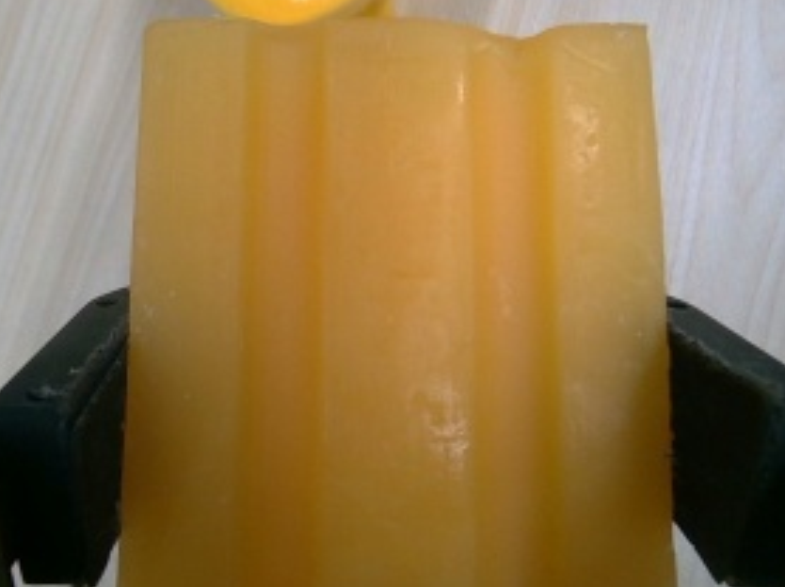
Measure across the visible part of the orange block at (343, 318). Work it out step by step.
Actual span ≈ 6.8 cm
Opposite edges: (131, 318), (664, 318)
Apparent span = 664 − 131 = 533 px
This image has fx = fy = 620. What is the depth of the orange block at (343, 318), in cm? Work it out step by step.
Distance = focal length × actual span / apparent span = 620 × 6.8 / 533 = 7.9 cm
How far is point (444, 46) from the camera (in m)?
0.078
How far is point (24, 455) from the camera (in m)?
0.066
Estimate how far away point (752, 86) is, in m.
0.188
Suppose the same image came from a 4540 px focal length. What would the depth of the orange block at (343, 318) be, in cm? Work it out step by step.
Distance = focal length × actual span / apparent span = 4540 × 6.8 / 533 = 57.9 cm
